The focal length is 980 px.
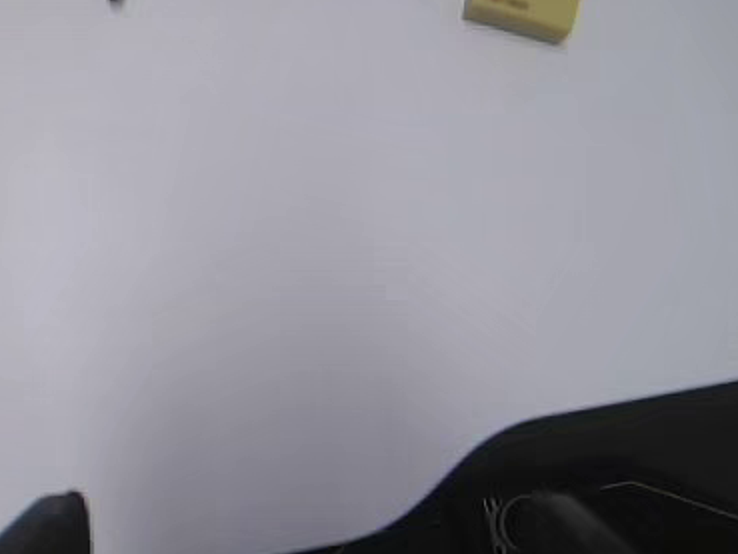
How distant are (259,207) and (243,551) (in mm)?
99

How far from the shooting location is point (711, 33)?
0.33 m

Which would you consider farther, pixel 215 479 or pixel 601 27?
pixel 601 27

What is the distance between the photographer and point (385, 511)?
283mm

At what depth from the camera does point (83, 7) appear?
0.951 ft

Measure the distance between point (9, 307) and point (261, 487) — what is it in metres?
0.09

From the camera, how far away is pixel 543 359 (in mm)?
299

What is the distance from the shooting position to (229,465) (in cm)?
27.6

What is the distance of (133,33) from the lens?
29.1 centimetres

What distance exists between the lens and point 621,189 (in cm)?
31.2

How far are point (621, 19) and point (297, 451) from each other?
0.553 feet

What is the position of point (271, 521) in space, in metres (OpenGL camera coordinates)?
(-0.028, -0.069, -0.276)

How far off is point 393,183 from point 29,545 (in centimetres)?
21.3

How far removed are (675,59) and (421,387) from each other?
132 mm

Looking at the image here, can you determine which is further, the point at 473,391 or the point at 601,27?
the point at 601,27

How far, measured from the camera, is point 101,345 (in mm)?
275

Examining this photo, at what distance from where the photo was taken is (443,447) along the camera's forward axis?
289 mm

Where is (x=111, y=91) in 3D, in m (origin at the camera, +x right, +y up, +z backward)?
(-0.076, 0.055, -0.287)

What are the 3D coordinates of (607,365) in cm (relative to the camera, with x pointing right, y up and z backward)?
(7.1, -2.6, -30.2)

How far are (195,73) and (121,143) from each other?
1.22 inches

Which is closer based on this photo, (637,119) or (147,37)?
(147,37)
